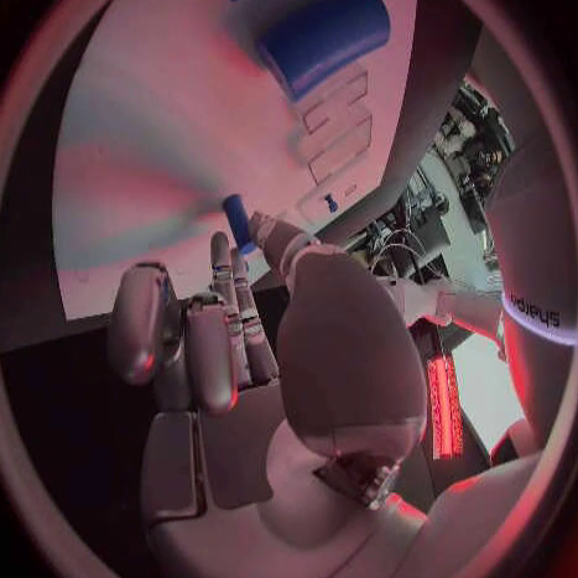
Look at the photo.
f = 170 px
the board at 177,152 further than 5 cm from cam Answer: Yes.
Is pixel 208,235 less than 37 cm from the camera? Answer: Yes.
How far back from the lens is pixel 159,218 in centimeters? Leave out the unit. Answer: 10.0
Please determine whether pixel 248,108 is closer to the camera than pixel 359,172. Answer: Yes.
Of pixel 134,255 and pixel 197,263, which sits deeper in the scene? Answer: pixel 197,263
Does the gap between the lens and pixel 271,189 exceed 40 cm? Answer: No.
